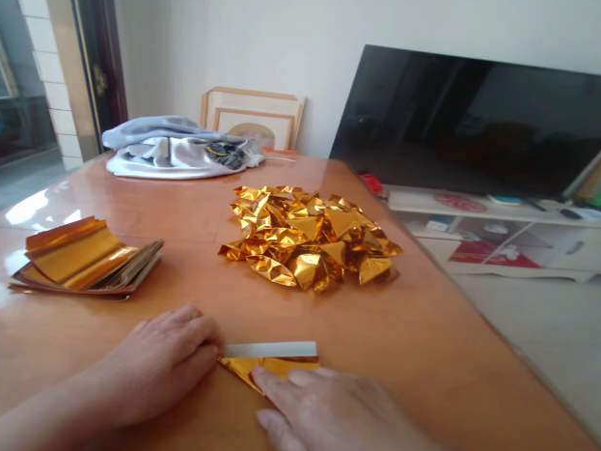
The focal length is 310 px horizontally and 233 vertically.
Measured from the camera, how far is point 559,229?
1782 millimetres

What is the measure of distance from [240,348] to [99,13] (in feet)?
4.689

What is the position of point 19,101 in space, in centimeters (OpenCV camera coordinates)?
(-147.1, -85.7, 140.7)

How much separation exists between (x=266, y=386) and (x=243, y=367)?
4.6 cm

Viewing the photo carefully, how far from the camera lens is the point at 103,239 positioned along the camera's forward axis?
426 mm

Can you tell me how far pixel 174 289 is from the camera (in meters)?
0.412

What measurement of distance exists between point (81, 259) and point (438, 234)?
5.305ft

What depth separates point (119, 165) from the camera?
768 mm

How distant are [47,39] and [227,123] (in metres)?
0.775

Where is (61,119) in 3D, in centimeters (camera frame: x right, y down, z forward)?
(-102.6, -60.4, 117.7)

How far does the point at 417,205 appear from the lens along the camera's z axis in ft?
5.061

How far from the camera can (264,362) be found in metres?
0.332

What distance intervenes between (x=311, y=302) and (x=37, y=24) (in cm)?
151.2

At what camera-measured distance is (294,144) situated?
1.529m

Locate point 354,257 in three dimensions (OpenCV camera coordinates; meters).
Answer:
(0.083, 0.065, 0.506)

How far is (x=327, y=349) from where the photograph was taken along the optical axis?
1.203ft

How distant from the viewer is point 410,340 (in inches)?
15.77

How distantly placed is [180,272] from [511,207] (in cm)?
177.3
